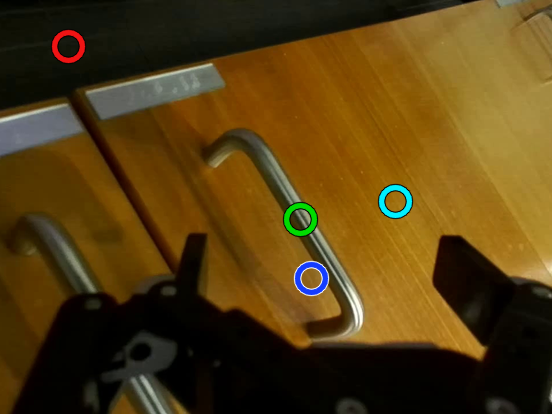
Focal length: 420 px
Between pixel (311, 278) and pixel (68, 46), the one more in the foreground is pixel (311, 278).
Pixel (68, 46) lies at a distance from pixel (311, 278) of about 47.7 centimeters.
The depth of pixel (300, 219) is 16.7 centimeters.
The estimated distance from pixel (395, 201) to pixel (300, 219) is 12.9 centimeters.
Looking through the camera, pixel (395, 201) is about 27.7 centimeters away.
